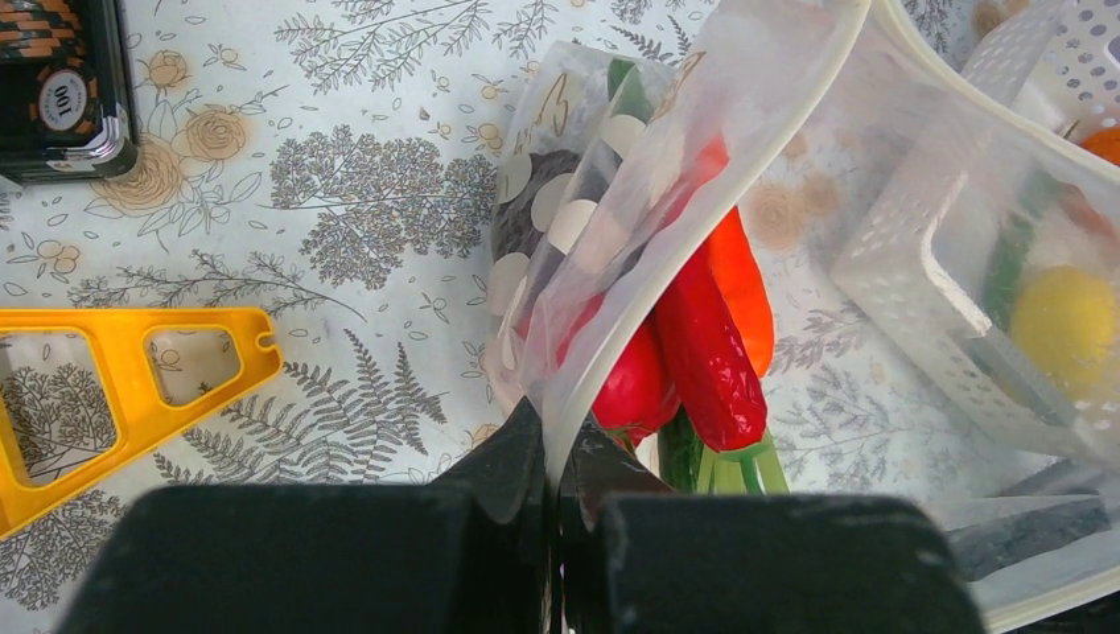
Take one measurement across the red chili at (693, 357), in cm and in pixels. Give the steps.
True size ~ 2.7 cm
Edge pixels: (668, 368), (741, 339)
Size in the image = sqrt((741 - 668)**2 + (368 - 339)**2) = 79 px
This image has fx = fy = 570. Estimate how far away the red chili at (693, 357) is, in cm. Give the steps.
Depth = focal length * true size / size in the image = 570 * 2.7 / 79 = 19.5 cm
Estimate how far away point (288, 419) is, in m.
0.284
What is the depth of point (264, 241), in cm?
29.0
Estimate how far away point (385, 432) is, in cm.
29.6
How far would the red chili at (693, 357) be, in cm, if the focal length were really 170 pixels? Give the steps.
Depth = focal length * true size / size in the image = 170 * 2.7 / 79 = 5.8 cm
